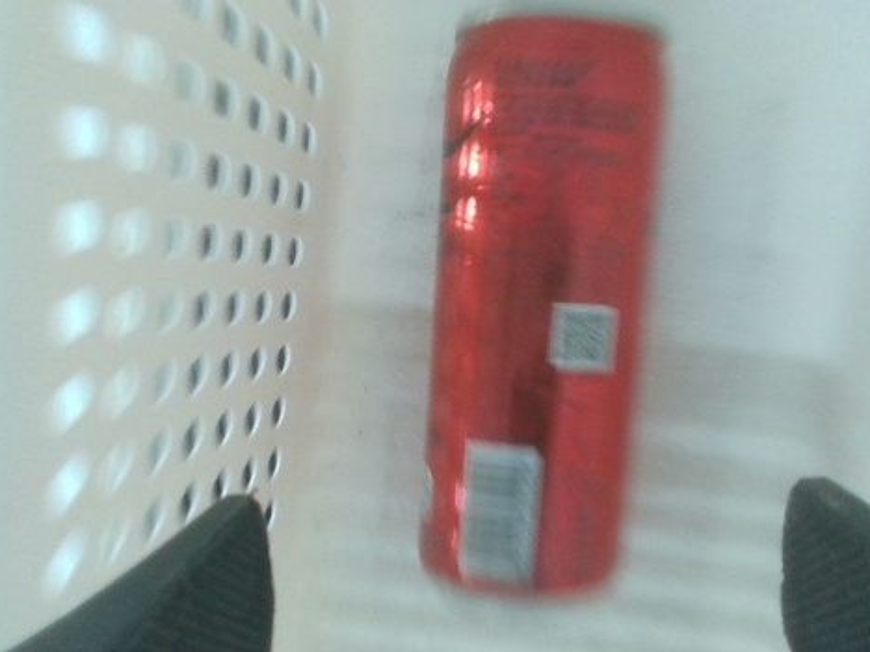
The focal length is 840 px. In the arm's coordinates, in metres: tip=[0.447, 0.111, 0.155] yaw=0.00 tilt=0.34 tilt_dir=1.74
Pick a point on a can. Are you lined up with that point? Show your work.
Can: pixel (543, 279)
Spot straight below the gripper: (543, 440)
Gap right in the picture ≈ 0.002 m
Gap up in the picture ≈ 0.039 m
Picture right, in the arm's axes = (cos(yaw), sin(yaw)) = (cos(0.00), sin(0.00)) = (1.000, 0.000)
Picture up, in the arm's axes = (-sin(yaw), cos(yaw)) = (0.000, 1.000)
Move = gap right × picture right + gap up × picture up = 0.002 × (1.000, 0.000) + 0.039 × (0.000, 1.000) = (0.002, 0.039) m
Target = tip + move = (0.447, 0.111) + (0.002, 0.039) = (0.449, 0.150) m
Distance to move = √(0.002² + 0.039²) = 0.039 m
Lined up (within 0.02 m)? 0.039 ≥ 0.02, so no
